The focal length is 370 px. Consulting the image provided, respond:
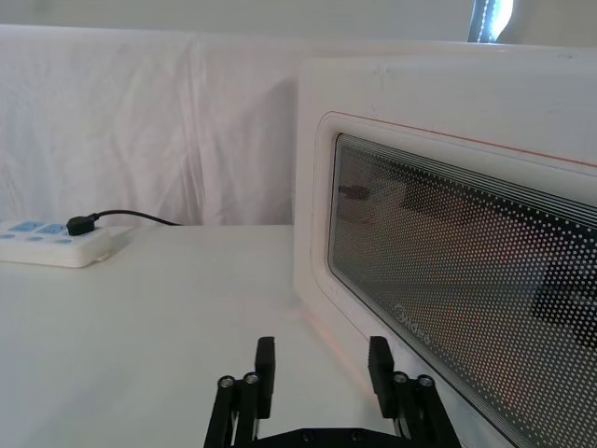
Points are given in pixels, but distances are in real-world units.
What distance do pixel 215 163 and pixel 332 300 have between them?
403 mm

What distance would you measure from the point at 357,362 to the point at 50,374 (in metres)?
0.25

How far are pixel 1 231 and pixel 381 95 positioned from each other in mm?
544

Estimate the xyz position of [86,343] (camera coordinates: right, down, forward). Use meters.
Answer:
(-0.199, 0.110, 0.338)

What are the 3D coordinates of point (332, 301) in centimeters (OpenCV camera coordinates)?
(2.7, 6.8, 32.9)

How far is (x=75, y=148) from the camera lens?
61.8 cm

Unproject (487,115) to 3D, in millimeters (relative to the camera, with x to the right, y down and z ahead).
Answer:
(83, -49, 165)

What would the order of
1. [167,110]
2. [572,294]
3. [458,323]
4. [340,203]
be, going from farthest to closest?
[167,110], [340,203], [458,323], [572,294]

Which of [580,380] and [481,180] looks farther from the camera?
[481,180]

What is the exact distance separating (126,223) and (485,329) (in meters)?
0.60

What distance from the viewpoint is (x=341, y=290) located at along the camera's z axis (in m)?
0.31

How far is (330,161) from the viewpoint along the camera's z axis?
0.31m

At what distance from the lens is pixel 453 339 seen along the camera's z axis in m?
0.21

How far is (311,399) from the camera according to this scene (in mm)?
285

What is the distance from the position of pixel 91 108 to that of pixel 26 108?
102mm

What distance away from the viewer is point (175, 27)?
772 mm

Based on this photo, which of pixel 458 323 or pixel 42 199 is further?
pixel 42 199

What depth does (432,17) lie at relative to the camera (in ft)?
2.69

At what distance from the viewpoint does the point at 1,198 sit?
2.096 feet

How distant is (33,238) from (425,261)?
499 mm

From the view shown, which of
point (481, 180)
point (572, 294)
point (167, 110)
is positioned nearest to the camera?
point (572, 294)

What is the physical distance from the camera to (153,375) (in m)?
0.30
